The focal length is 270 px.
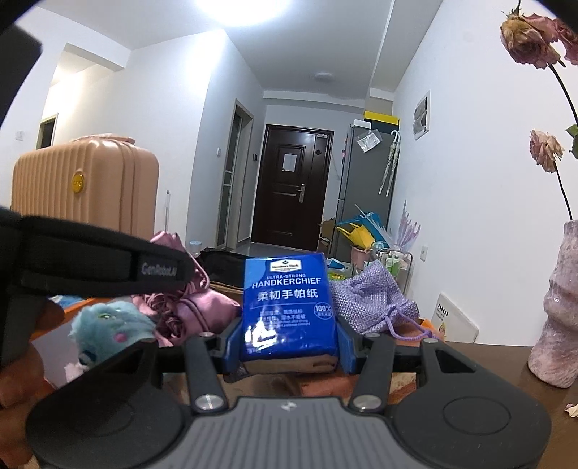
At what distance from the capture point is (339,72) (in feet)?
9.503

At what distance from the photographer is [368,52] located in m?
2.224

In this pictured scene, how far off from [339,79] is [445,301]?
11.162 ft

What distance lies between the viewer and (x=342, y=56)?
8.067 feet

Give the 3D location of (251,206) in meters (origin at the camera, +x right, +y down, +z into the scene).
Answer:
(-0.650, -0.920, 4.514)

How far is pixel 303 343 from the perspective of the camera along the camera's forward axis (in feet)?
0.394

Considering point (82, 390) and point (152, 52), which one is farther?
point (152, 52)

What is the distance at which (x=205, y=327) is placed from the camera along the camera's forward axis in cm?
15.0

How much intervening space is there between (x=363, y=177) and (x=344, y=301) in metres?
2.699

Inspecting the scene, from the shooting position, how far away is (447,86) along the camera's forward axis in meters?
1.187

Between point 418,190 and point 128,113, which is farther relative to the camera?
point 128,113

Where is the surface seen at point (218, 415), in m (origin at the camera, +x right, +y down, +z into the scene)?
(-0.016, 0.034, 0.051)

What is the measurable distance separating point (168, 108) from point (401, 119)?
2428 millimetres

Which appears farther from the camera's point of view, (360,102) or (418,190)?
(360,102)

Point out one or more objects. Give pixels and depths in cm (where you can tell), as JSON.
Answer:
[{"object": "blue-green plush toy", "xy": [108, 327], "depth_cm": 14.1}, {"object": "purple knitted drawstring bag", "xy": [372, 303], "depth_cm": 16.7}, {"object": "blue handkerchief tissue pack", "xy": [288, 301], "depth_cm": 13.6}, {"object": "dark table", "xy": [488, 364]}, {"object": "satin pouch", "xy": [188, 299]}]

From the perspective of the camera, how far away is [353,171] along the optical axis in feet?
8.572

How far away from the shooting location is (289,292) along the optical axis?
0.140 metres

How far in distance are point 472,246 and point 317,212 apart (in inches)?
140.72
